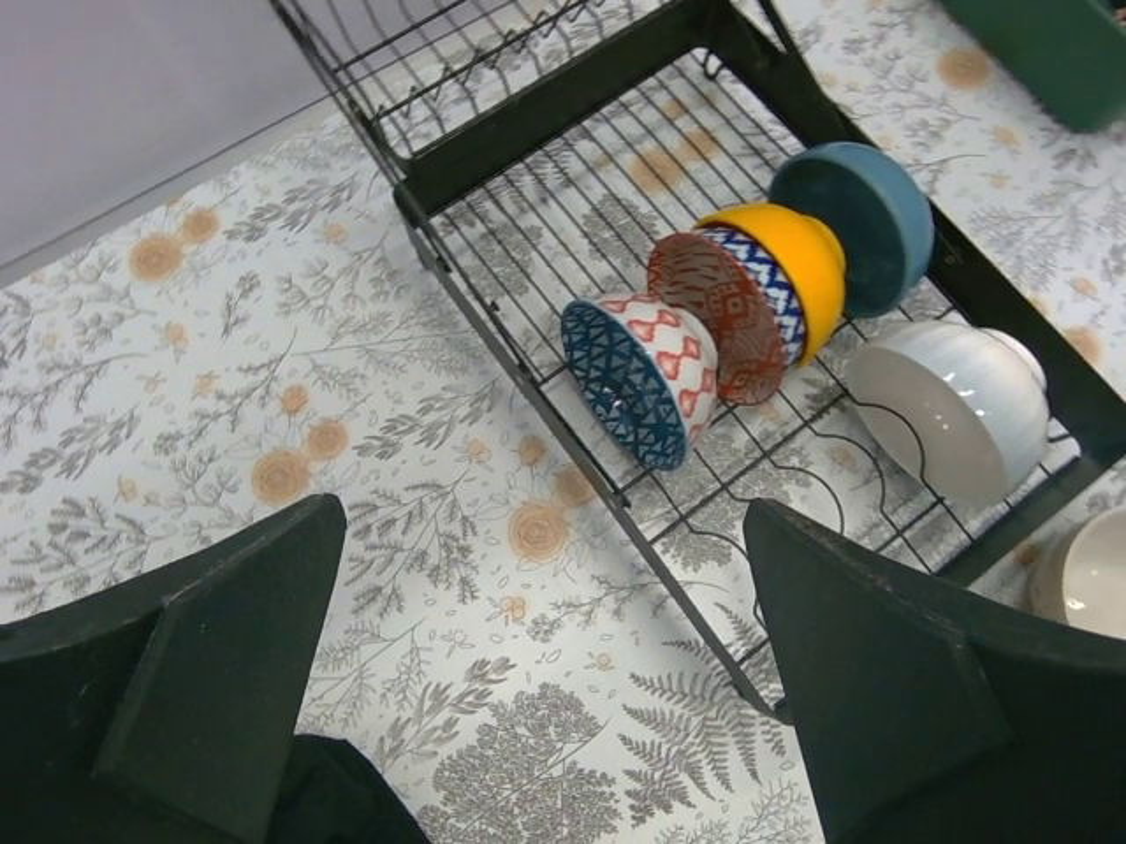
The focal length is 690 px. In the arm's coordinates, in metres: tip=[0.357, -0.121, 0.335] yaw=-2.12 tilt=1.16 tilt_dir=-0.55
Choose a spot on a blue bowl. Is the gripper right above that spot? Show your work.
Blue bowl: at (864, 204)
Going straight down, the gripper lands at: (548, 590)
Offset right in the image ≈ 0.184 m
Offset up in the image ≈ 0.210 m
Image right, in the arm's axes = (cos(yaw), sin(yaw)) = (cos(-2.12), sin(-2.12)) = (-0.522, -0.853)
Image up, in the arm's axes = (-sin(yaw), cos(yaw)) = (0.853, -0.522)
Move = offset right × image right + offset up × image up = 0.184 × (-0.522, -0.853) + 0.210 × (0.853, -0.522) = (0.083, -0.267) m
Target = tip + move = (0.357, -0.121) + (0.083, -0.267) = (0.440, -0.388) m
Distance to move = √(0.083² + (-0.267)²) = 0.280 m
Lined up (within 0.02 m)? 0.280 ≥ 0.02, so no
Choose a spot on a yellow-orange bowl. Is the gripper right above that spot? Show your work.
Yellow-orange bowl: at (801, 262)
Going straight down, the gripper lands at: (548, 590)
Offset right in the image ≈ 0.141 m
Offset up in the image ≈ 0.171 m
Image right, in the arm's axes = (cos(yaw), sin(yaw)) = (cos(-2.12), sin(-2.12)) = (-0.522, -0.853)
Image up, in the arm's axes = (-sin(yaw), cos(yaw)) = (0.853, -0.522)
Move = offset right × image right + offset up × image up = 0.141 × (-0.522, -0.853) + 0.171 × (0.853, -0.522) = (0.072, -0.210) m
Target = tip + move = (0.357, -0.121) + (0.072, -0.210) = (0.429, -0.331) m
Distance to move = √(0.072² + (-0.210)²) = 0.222 m
Lined up (within 0.02 m)? 0.222 ≥ 0.02, so no
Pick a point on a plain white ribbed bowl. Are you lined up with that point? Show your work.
Plain white ribbed bowl: at (943, 414)
Going straight down, the gripper lands at: (548, 590)
Offset right in the image ≈ 0.217 m
Offset up in the image ≈ 0.087 m
Image right, in the arm's axes = (cos(yaw), sin(yaw)) = (cos(-2.12), sin(-2.12)) = (-0.522, -0.853)
Image up, in the arm's axes = (-sin(yaw), cos(yaw)) = (0.853, -0.522)
Move = offset right × image right + offset up × image up = 0.217 × (-0.522, -0.853) + 0.087 × (0.853, -0.522) = (-0.039, -0.231) m
Target = tip + move = (0.357, -0.121) + (-0.039, -0.231) = (0.318, -0.352) m
Distance to move = √((-0.039)² + (-0.231)²) = 0.234 m
Lined up (within 0.02 m)? 0.234 ≥ 0.02, so no
